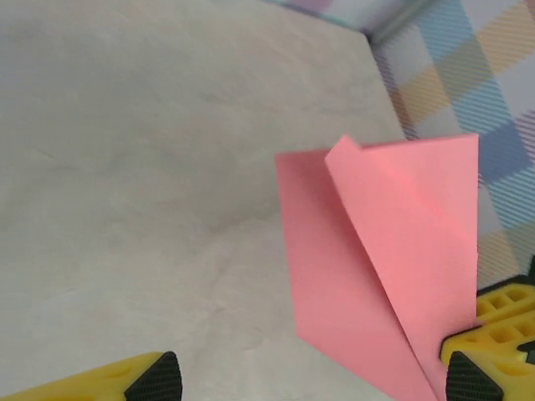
From where this photo was taken, how far away is the paper in centimeters? Round it.
=> 17 centimetres
Edge to edge, how wide is the paper in centimeters? Round it.
=> 9 centimetres
